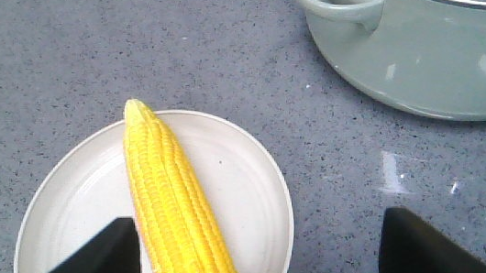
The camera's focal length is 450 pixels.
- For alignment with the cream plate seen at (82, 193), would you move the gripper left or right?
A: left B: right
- A: left
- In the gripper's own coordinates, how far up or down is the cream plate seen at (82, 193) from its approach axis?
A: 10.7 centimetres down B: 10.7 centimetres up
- A: 10.7 centimetres down
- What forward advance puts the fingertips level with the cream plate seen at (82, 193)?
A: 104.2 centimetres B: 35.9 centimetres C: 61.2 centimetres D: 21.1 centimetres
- D: 21.1 centimetres
